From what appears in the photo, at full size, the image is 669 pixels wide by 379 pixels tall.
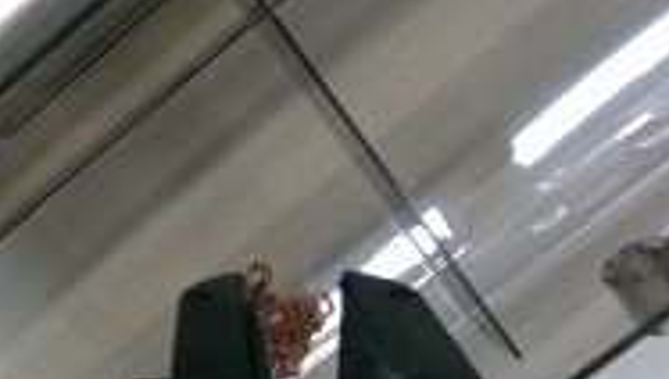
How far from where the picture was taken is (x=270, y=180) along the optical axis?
15.8cm

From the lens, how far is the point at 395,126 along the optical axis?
16.2 centimetres

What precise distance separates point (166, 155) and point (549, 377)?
9.6 cm

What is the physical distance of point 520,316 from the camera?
171 millimetres

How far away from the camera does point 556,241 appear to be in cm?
17.1

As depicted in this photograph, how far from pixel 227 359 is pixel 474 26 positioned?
0.103 metres

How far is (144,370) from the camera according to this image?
157 mm

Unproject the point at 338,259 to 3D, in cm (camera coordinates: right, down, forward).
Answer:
(0.0, 1.5, 16.2)

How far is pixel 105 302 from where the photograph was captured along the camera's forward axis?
0.505ft

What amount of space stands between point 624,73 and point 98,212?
4.34 inches

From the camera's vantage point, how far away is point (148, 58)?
0.151m

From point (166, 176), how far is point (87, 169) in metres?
0.016

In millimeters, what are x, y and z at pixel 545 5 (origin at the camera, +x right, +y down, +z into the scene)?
(41, -36, 165)

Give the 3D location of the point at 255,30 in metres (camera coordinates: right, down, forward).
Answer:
(-0.016, -0.031, 0.155)

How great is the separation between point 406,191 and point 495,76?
0.029 m

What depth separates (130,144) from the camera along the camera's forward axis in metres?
0.152

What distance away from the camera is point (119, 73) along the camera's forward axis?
0.151 m

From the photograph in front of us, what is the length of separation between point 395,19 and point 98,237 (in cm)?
7.3
